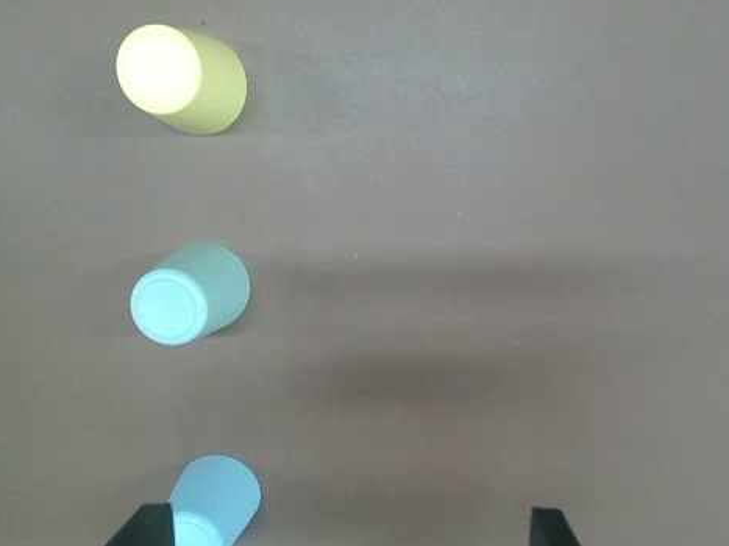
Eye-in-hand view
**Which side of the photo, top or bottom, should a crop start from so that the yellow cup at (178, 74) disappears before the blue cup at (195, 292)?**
top

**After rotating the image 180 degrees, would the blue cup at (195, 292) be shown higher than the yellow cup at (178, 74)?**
yes

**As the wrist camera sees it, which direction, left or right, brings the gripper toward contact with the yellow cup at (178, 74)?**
left

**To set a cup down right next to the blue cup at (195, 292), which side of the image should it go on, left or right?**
left

